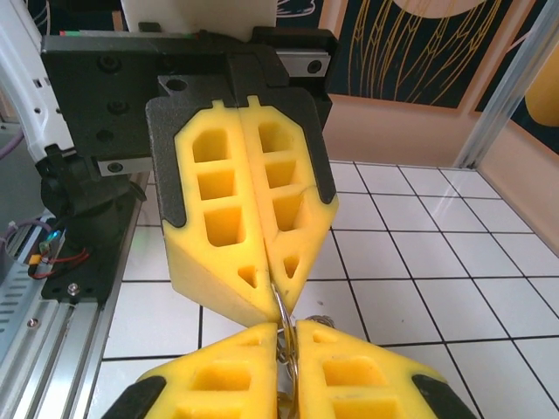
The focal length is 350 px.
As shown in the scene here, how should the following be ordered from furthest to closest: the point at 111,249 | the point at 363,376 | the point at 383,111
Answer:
the point at 383,111, the point at 111,249, the point at 363,376

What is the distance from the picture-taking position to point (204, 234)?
90 mm

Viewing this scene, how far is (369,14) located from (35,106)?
0.549 metres

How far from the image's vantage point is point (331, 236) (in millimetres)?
546

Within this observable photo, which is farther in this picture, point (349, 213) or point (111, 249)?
point (349, 213)

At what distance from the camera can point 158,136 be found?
9.4 cm

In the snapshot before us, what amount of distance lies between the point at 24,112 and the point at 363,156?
0.644 meters

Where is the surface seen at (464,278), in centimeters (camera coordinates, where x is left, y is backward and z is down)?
(-28.1, -52.0, 10.0)

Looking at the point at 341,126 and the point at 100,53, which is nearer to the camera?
the point at 100,53

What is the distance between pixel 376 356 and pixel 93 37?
0.115 meters

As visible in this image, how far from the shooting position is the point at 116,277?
429 millimetres

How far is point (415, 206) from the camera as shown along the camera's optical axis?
64.3 centimetres

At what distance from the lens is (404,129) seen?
30.52 inches

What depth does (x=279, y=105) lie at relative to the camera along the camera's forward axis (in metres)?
0.108

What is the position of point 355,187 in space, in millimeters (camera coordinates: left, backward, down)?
(-145, -659, -49)

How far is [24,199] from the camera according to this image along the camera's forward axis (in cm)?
50.4

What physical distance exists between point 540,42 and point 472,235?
408mm
